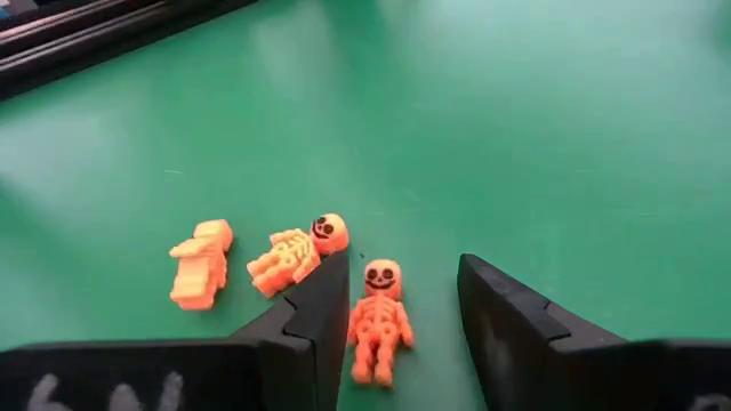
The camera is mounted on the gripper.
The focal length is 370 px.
The TCP reaches the orange skeleton figurine located at (379, 325) after a tool-frame translation of 0.7 centimetres left, 1.3 centimetres down and 0.9 centimetres back.
The small ridged orange plastic decoration located at (282, 267) lies ahead of the gripper tips, along the gripper axis, by 0.7 centimetres.
Seen from the wrist camera, the small ridged orange plastic decoration located at (282, 267) is offset from the fingertips by 3.7 centimetres left.
